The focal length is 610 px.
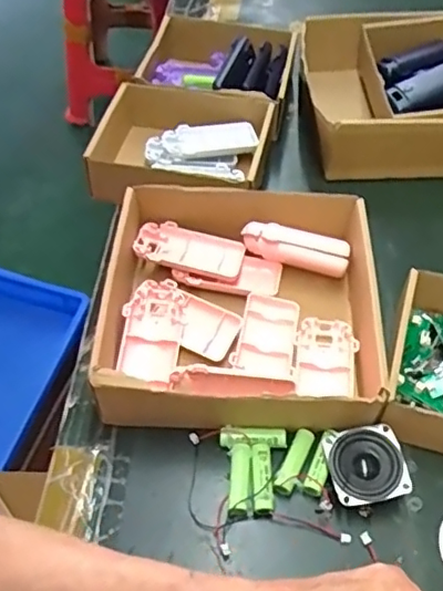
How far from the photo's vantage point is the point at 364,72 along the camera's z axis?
0.754m

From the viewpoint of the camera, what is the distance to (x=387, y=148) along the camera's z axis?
2.040ft

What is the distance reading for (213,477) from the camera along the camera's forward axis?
0.445 metres

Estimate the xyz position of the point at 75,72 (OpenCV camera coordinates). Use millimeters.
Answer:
(-381, -585, 1646)

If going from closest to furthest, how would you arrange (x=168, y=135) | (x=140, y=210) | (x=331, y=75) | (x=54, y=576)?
1. (x=54, y=576)
2. (x=140, y=210)
3. (x=168, y=135)
4. (x=331, y=75)

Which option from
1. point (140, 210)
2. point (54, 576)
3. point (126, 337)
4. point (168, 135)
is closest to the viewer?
point (54, 576)

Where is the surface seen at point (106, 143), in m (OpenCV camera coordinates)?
(-0.115, -0.152, 0.626)

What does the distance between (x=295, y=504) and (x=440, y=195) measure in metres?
0.362

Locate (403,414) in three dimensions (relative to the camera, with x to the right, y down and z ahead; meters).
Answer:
(0.132, 0.086, 0.437)

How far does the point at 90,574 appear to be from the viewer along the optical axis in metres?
0.308

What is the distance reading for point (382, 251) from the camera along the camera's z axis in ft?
1.881

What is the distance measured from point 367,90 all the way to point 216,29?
0.652 ft

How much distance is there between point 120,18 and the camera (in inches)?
70.44

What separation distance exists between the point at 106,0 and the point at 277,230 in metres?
1.405

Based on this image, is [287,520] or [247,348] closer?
[287,520]

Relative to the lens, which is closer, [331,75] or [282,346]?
[282,346]

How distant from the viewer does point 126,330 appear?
49.9 centimetres

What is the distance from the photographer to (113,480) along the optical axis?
0.446 meters

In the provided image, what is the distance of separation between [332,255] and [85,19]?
1.326 m

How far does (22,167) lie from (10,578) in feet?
4.592

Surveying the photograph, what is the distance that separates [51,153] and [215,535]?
1376 mm

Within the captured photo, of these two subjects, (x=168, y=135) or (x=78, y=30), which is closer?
(x=168, y=135)

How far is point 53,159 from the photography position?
1.611 m
